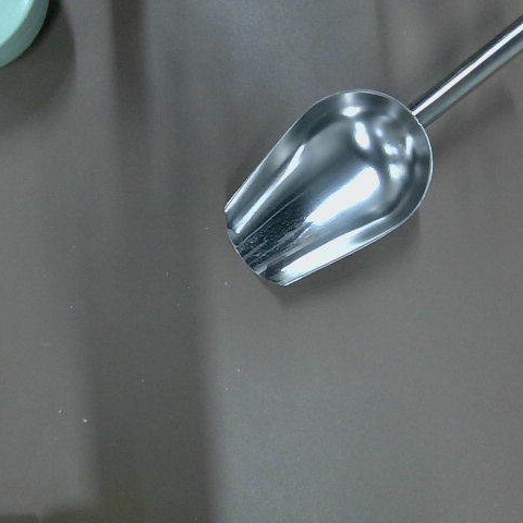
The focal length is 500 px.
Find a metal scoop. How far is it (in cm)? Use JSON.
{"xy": [344, 177], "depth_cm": 34.6}
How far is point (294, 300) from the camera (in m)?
0.368
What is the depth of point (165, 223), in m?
0.371
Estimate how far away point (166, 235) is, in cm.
37.1
